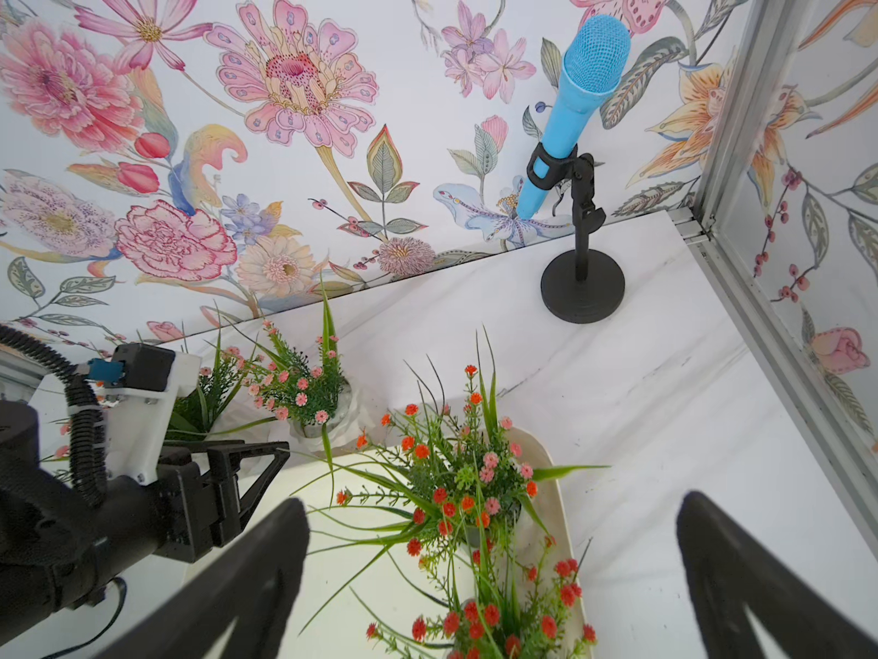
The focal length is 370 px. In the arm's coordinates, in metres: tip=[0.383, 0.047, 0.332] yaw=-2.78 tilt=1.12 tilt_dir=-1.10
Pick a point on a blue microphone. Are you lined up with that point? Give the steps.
Blue microphone: pixel (595, 56)
Spot straight below the gripper: (550, 580)
Offset right in the picture ~ 0.075 m
Offset up in the picture ~ 0.294 m
Picture right, in the arm's axes = (cos(yaw), sin(yaw)) = (cos(-2.78), sin(-2.78)) = (-0.935, -0.354)
Picture up, in the arm's axes = (-sin(yaw), cos(yaw)) = (0.354, -0.935)
Move = offset right * picture right + offset up * picture up = 0.075 * (-0.935, -0.354) + 0.294 * (0.354, -0.935) = (0.034, -0.301) m
Target = tip + move = (0.383, 0.047) + (0.034, -0.301) = (0.417, -0.254) m
Distance to move = sqrt(0.034**2 + (-0.301)**2) = 0.303 m
Lined up (within 0.02 m)? 0.303 >= 0.02, so no
